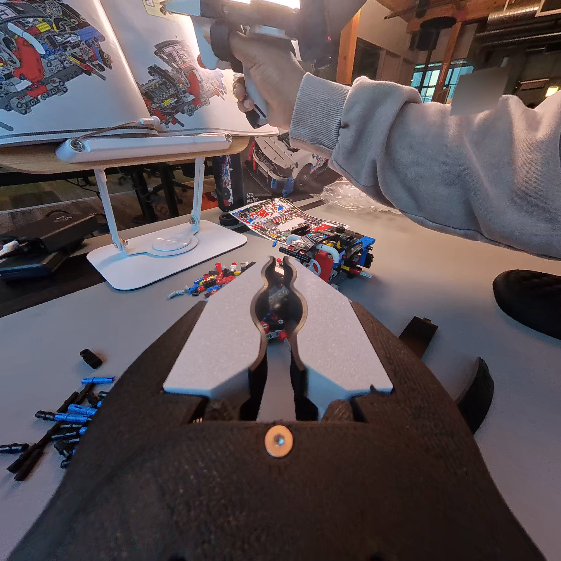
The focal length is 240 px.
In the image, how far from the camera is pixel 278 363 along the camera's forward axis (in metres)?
0.221

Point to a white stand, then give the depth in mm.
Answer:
(170, 252), 382 mm

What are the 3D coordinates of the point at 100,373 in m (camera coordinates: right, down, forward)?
(-0.160, 0.083, 0.209)

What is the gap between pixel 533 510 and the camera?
0.138m

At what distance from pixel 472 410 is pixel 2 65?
464mm

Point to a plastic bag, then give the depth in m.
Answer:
(349, 194), 0.563 m

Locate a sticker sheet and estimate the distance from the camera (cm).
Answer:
(285, 218), 51.9 cm

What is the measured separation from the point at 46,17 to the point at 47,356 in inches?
11.97

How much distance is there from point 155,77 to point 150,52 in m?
0.027

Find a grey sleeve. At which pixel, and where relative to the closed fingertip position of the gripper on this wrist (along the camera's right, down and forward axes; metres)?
(425, 157), offset (0.144, -0.108, 0.082)

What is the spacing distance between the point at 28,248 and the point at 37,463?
312 mm

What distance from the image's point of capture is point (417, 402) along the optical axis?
62mm

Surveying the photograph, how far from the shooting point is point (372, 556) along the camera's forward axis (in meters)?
0.037

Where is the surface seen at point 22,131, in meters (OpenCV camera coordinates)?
(-0.224, -0.130, 0.205)

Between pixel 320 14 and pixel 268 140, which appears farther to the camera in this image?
pixel 268 140

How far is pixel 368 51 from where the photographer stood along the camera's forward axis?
488.4cm

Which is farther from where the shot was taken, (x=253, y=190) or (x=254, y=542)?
(x=253, y=190)

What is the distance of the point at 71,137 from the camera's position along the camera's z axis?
22.6 cm

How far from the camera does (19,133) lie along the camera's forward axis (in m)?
0.204

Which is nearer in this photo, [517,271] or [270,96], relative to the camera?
[270,96]

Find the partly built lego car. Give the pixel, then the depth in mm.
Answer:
(330, 255), 282 mm

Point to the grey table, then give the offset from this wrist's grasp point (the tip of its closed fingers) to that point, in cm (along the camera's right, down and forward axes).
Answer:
(425, 288), offset (19.7, 2.5, 16.7)

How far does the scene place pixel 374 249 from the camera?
0.415m
